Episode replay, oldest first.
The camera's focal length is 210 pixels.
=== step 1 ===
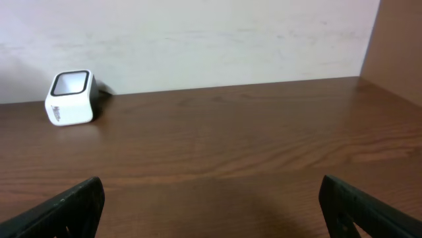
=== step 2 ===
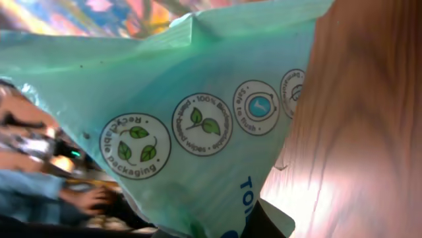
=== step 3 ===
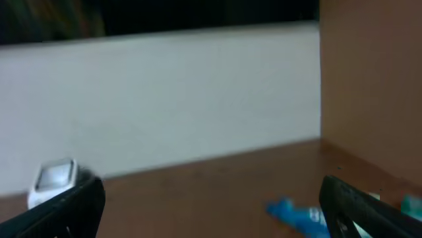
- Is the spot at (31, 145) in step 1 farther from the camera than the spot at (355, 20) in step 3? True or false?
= false
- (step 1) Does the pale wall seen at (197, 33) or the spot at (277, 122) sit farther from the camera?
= pale wall seen at (197, 33)
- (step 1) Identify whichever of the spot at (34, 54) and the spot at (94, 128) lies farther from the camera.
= spot at (34, 54)
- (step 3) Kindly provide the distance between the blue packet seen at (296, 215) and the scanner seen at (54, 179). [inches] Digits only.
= 21.3
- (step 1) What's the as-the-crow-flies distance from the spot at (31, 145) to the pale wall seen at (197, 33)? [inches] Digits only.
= 16.9
